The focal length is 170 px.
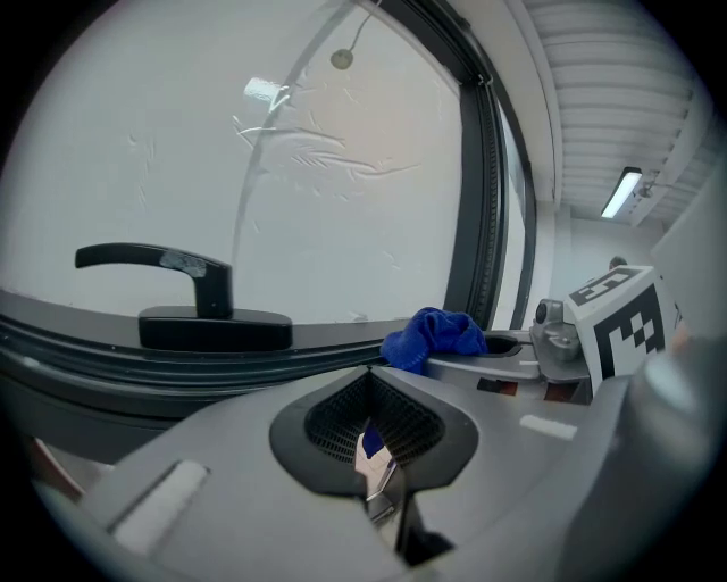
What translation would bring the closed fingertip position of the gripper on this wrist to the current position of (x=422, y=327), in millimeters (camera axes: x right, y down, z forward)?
(36, -21, 19)

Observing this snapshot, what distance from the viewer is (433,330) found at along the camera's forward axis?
0.13 m

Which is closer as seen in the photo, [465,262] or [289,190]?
[289,190]

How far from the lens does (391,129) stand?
0.677ft

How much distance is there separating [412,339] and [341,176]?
18.8 cm

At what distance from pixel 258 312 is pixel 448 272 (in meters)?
0.36

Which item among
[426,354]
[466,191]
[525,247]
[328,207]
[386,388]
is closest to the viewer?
[386,388]

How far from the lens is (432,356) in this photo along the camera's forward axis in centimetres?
12.3

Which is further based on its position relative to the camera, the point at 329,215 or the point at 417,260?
the point at 417,260

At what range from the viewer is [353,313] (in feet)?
0.74

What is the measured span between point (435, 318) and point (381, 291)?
0.415 ft

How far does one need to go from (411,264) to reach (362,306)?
0.371ft

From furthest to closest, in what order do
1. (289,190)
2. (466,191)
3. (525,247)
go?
1. (525,247)
2. (466,191)
3. (289,190)

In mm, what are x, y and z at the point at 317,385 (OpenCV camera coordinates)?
(-26, 53, 83)

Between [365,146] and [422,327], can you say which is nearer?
[422,327]

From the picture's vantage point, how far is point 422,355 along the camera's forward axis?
12.1 centimetres

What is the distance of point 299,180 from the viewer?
0.15 meters

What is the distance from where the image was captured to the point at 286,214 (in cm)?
15.3

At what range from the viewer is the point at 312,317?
0.19m

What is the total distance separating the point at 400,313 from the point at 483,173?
1.222ft

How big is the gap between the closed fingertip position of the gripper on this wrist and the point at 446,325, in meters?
0.06

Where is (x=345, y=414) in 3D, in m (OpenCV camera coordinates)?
(-0.011, 0.070, 0.081)

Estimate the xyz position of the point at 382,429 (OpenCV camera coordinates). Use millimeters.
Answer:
(10, 85, 85)

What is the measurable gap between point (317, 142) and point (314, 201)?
7.0 cm

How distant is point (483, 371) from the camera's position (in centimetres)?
9.4

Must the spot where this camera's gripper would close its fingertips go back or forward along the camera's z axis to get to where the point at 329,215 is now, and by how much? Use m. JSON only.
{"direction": "forward", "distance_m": 0.070}

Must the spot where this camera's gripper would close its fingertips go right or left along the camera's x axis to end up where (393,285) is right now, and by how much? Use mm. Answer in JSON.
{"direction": "right", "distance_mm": 34}
